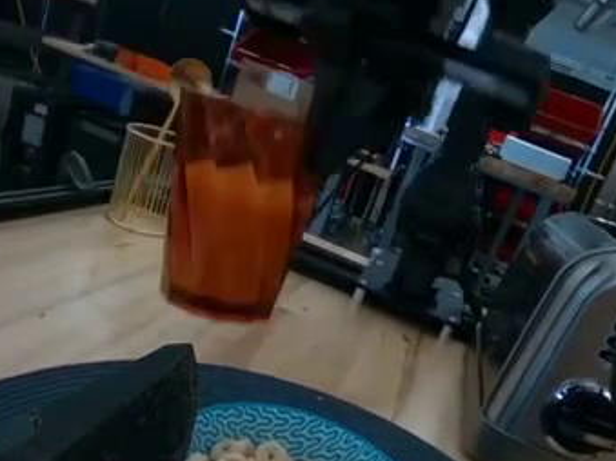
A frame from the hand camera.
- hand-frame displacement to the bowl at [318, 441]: 3cm to the left; 13cm down; 16cm forward.
